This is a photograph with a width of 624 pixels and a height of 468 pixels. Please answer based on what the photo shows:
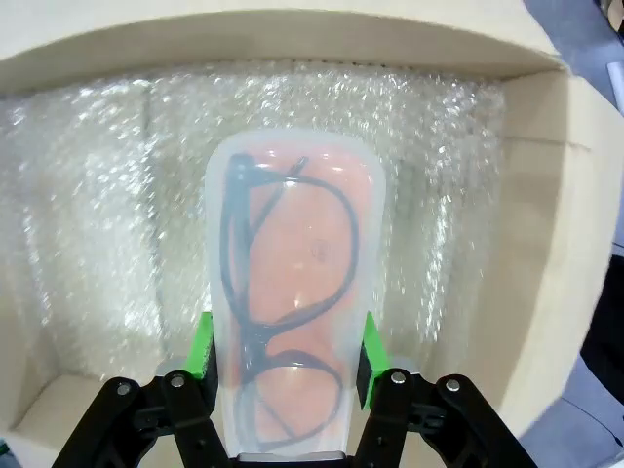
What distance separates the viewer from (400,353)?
0.830 feet

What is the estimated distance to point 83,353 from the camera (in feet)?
0.809

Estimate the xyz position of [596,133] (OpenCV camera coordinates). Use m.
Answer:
(0.153, -0.058, 0.139)

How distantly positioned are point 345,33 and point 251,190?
8.9cm

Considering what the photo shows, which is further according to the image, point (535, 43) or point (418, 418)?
point (535, 43)

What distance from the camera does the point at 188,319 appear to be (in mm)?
239

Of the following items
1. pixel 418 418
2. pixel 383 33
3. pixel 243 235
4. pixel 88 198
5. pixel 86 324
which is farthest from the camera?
pixel 86 324

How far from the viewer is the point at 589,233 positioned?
16.4 cm

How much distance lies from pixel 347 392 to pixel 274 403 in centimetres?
2.9

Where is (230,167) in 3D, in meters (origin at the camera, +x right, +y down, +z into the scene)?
(-0.027, -0.024, 0.112)

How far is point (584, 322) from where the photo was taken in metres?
0.202

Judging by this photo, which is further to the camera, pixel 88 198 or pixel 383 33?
pixel 88 198

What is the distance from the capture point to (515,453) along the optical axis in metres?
0.067

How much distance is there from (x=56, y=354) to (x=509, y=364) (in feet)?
1.169

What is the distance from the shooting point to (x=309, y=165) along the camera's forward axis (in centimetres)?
11.3

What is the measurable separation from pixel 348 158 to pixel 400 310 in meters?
0.158

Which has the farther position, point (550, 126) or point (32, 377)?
point (32, 377)

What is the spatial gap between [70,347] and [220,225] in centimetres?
24.1

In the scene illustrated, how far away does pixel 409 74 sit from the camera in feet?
0.626

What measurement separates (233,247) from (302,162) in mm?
36

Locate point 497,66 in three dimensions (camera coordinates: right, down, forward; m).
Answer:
(0.100, -0.094, 0.156)

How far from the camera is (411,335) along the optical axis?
248mm

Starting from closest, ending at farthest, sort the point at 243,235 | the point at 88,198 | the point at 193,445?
the point at 193,445
the point at 243,235
the point at 88,198
